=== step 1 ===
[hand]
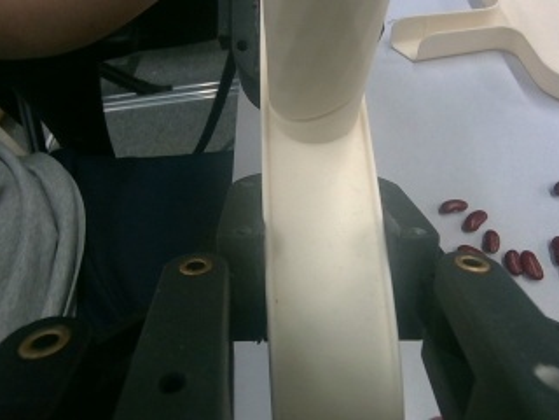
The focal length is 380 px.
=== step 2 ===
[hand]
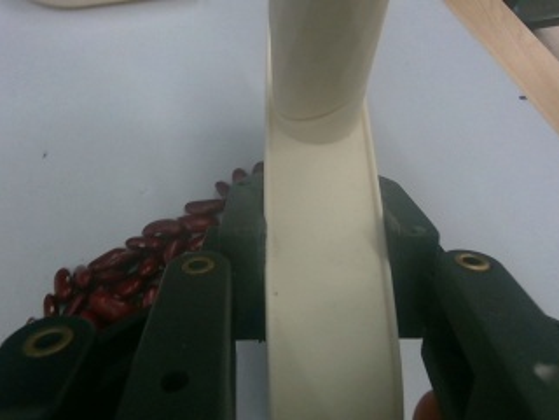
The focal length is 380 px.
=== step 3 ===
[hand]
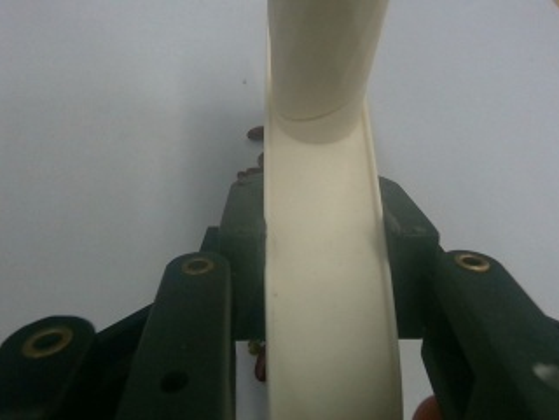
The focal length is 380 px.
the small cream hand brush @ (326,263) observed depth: 81 mm
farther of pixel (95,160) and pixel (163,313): Pixel (95,160)
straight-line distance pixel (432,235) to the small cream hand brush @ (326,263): 23 mm
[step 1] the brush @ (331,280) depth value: 79 mm
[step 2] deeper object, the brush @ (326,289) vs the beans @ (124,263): The beans
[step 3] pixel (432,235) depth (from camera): 77 mm
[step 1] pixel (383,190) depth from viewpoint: 95 mm
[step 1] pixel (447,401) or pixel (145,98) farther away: Pixel (145,98)
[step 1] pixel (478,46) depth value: 278 mm
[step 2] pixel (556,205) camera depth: 211 mm
